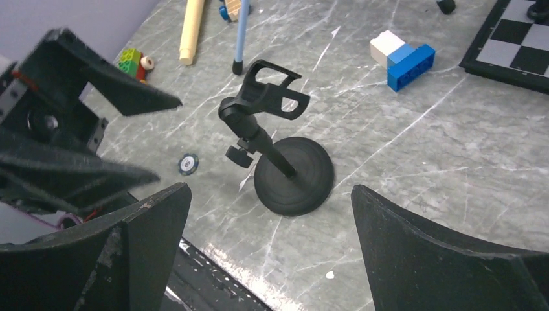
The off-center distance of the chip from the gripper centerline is 5.9 in left.
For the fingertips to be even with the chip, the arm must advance 8.3 in.
